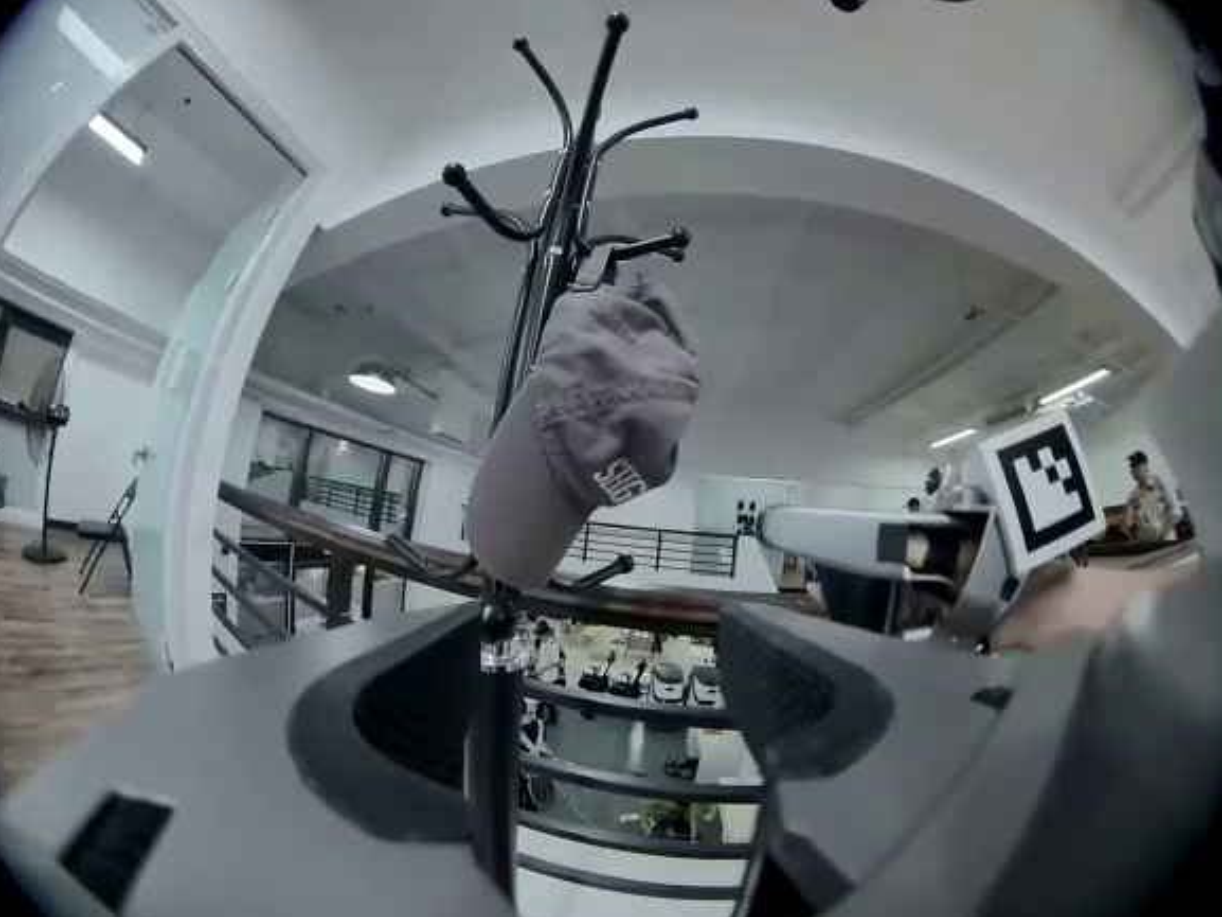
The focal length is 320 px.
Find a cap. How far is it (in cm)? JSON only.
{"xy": [581, 433], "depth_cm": 19.3}
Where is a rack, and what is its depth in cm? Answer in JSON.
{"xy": [558, 234], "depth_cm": 28.2}
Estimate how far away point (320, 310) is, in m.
2.882
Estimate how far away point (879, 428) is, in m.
4.934
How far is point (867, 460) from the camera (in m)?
4.968
